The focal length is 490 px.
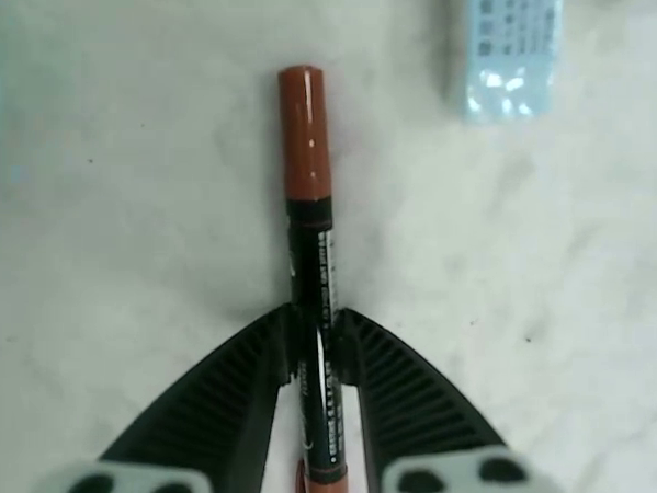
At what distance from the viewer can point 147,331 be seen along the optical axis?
139 millimetres

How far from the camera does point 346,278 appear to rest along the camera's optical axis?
0.14m

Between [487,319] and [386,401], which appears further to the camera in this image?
[487,319]

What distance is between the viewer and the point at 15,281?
0.436ft

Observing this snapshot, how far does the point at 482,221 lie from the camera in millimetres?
136

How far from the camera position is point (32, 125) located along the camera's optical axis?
0.381 ft

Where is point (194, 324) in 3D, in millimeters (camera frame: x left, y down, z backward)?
(37, 22, -138)

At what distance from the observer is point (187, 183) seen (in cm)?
12.3

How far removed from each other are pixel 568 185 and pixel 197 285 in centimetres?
10.3

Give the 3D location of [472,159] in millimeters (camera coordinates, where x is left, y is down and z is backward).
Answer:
(-38, -23, -130)

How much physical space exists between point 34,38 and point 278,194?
6.3 cm

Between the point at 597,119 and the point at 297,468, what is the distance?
0.448 feet

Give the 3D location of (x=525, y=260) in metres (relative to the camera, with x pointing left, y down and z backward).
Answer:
(-0.056, 0.004, -0.140)

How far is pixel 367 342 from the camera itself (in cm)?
11.5

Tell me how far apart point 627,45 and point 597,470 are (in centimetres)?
13.4

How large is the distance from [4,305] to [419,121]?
0.12 metres

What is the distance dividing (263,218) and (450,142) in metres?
0.05

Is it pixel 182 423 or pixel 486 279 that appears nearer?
pixel 182 423

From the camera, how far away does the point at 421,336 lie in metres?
0.15

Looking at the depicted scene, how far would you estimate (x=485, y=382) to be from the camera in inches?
6.07
